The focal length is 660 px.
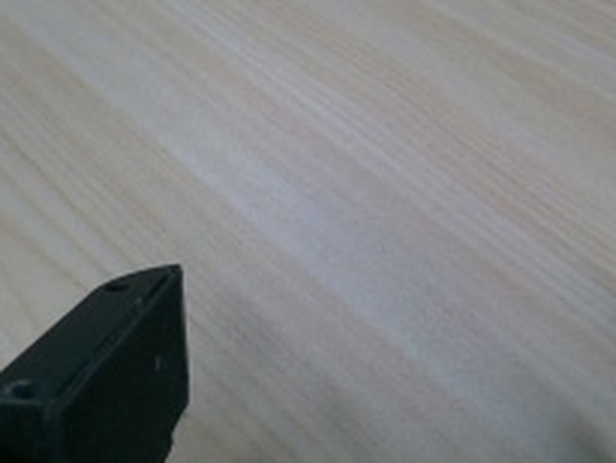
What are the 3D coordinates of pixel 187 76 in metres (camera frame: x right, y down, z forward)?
(-0.029, -0.038, 0.166)

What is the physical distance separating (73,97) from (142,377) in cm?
10.3

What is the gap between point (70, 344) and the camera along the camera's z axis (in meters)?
0.074

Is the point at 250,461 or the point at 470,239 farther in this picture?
the point at 470,239

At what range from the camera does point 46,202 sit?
148mm

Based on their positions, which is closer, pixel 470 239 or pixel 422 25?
pixel 470 239

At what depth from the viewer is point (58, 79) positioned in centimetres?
16.8

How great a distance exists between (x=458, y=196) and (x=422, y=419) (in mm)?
51

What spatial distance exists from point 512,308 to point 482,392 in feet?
0.063

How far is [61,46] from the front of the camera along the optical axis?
17.4 centimetres

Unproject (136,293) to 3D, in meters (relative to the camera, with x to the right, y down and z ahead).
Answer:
(-0.022, 0.008, 0.086)

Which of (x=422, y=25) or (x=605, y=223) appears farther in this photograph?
(x=422, y=25)

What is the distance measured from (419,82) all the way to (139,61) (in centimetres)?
7.0

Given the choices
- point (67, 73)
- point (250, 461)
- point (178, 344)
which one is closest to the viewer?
point (178, 344)

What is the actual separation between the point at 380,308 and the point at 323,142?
44mm

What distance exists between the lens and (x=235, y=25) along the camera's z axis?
0.176m

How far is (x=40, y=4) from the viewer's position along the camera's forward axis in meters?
0.183

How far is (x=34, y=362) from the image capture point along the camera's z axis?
71mm

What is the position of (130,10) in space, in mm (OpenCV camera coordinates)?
(-47, -59, 180)

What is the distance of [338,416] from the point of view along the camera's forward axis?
0.390 feet

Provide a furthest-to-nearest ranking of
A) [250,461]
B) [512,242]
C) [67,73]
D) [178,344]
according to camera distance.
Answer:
[67,73] → [512,242] → [250,461] → [178,344]

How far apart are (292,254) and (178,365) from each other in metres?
0.049

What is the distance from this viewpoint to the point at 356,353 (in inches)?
4.93
